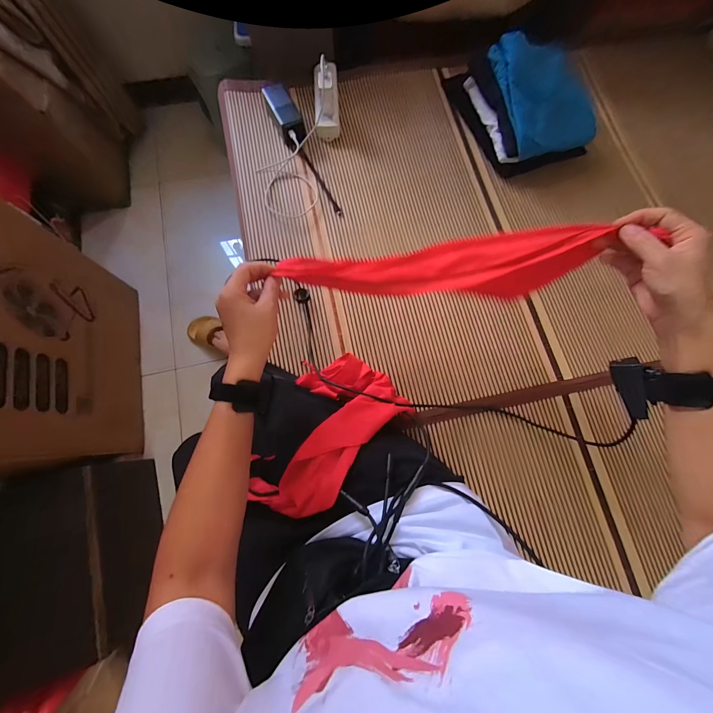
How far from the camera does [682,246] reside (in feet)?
0.993

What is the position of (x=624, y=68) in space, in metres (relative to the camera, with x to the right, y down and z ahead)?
(0.947, -1.017, 1.061)

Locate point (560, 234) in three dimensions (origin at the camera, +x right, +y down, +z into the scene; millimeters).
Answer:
(251, -150, 370)

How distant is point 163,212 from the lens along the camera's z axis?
1216 millimetres

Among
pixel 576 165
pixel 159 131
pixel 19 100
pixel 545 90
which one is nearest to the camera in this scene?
pixel 545 90

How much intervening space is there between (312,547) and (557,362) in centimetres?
55.1

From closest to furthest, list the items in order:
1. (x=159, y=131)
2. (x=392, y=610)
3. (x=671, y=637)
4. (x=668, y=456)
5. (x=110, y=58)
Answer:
(x=671, y=637)
(x=392, y=610)
(x=668, y=456)
(x=110, y=58)
(x=159, y=131)

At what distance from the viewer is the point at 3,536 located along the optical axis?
0.843m

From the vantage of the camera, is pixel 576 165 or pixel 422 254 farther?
pixel 576 165

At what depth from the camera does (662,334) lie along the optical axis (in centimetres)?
33.0

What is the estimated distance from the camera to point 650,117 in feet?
3.427

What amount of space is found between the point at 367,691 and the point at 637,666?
6.35 inches

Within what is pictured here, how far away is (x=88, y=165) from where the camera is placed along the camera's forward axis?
1.030m

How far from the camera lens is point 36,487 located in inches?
36.34

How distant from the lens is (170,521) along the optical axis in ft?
0.942

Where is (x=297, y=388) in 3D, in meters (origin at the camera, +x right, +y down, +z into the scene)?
(-0.101, 0.054, 0.511)

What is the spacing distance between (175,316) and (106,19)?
1.032m

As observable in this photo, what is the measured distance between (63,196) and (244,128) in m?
0.805

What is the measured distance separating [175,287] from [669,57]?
1830 millimetres

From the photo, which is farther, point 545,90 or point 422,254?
point 545,90

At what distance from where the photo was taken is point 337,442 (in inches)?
16.77

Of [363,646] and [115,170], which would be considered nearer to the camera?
[363,646]

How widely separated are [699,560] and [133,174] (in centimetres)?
186.1
